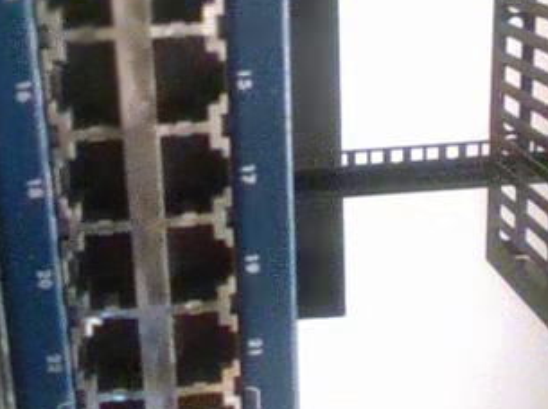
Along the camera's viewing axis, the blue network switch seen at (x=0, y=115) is 6 in out.
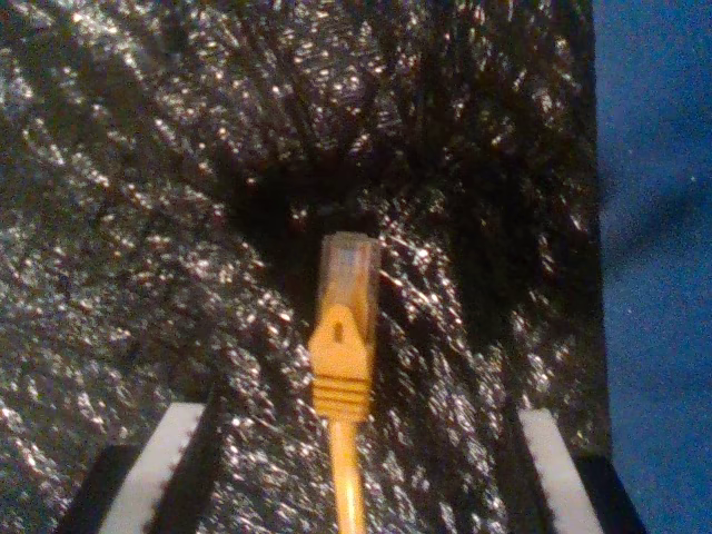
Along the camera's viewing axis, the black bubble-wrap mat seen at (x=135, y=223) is 5 in out.
